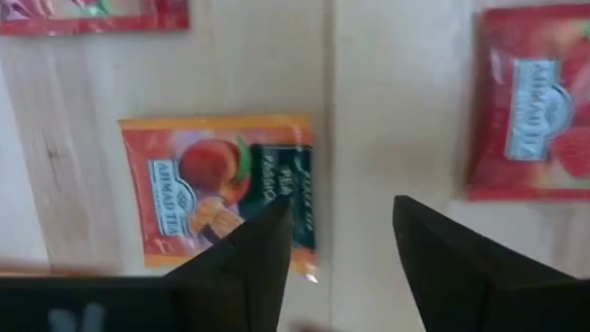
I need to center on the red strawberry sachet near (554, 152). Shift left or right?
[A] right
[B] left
A
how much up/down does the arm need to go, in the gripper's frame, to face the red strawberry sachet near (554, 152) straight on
Up: 17 millimetres
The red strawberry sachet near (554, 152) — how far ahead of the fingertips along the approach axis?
5 millimetres
